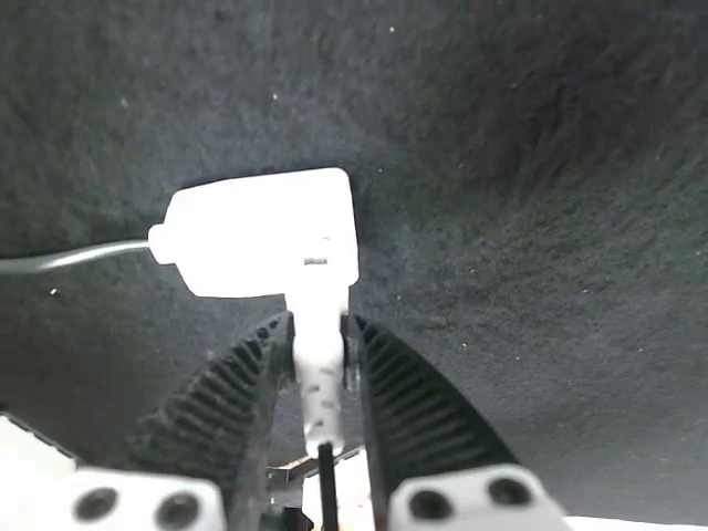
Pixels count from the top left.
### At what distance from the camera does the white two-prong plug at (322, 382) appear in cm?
12.2 cm

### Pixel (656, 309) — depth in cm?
17.0 cm

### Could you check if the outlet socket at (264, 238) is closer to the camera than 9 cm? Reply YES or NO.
NO

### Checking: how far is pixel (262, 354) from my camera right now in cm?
11.4 cm

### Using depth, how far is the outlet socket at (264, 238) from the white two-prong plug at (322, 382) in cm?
4.0 cm

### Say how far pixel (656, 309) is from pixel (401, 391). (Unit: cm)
11.7 cm

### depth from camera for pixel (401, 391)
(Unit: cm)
10.1 cm

